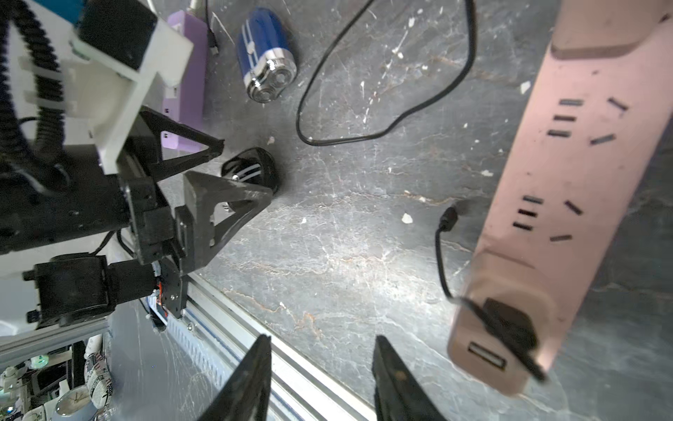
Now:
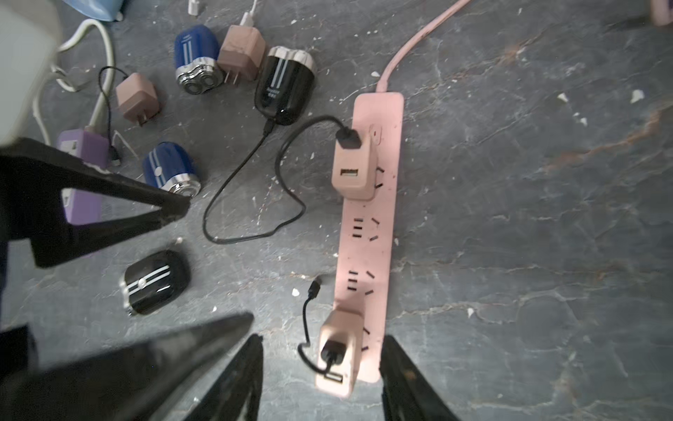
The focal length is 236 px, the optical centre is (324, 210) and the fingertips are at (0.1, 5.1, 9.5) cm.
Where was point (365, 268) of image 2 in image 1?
[563, 196]
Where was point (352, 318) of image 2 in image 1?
[526, 273]
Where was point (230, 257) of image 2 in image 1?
[326, 163]
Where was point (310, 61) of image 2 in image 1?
out of view
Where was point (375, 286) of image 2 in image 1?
[580, 229]
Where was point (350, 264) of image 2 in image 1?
[530, 185]
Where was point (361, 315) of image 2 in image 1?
[535, 270]
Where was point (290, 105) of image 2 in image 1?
out of view
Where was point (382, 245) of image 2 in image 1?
[624, 153]
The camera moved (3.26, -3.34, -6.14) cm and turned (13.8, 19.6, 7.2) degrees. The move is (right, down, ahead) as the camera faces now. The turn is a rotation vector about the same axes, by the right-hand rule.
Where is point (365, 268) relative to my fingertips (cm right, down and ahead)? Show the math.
Same point in image 1: (563, 196)
Lens distortion: small
With the camera's turn undone = (563, 196) rotated by (-13.8, -19.6, -7.2) degrees = (439, 231)
Parallax in x = 439 − 365 = 74 px
Pixels from centre = 439 − 324 = 115 px
Depth = (focal length × move right − pixels from centre × move ahead) / parallax = (236 × 3.26 − 115 × (-6.14)) / 74 = (769.36 − (-706.1)) / 74 = 1475.46 / 74 = 19.9 cm
Right of the camera ≈ 3.5 cm
Down from the camera ≈ 4.6 cm
Offset = (right, down, depth) − fingertips = (3.5, 4.6, 19.9) − (0.1, 5.1, 9.5) = (3.4, -0.5, 10.4) cm
Between the fingers? no
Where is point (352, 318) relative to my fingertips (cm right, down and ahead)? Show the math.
Same point in image 1: (526, 273)
Lens distortion: small
With the camera's turn undone = (526, 273) rotated by (-13.8, -19.6, -7.2) degrees = (432, 300)
Parallax in x = 432 − 352 = 80 px
Pixels from centre = 432 − 324 = 108 px
Depth = (focal length × move right − pixels from centre × move ahead) / parallax = (236 × 3.26 − 108 × (-6.14)) / 80 = (769.36 − (-663.12)) / 80 = 1432.48 / 80 = 17.9 cm
Right of the camera ≈ 2.2 cm
Down from the camera ≈ 7.6 cm
Offset = (right, down, depth) − fingertips = (2.2, 7.6, 17.9) − (0.1, 5.1, 9.5) = (2.1, 2.5, 8.4) cm
Between the fingers? no
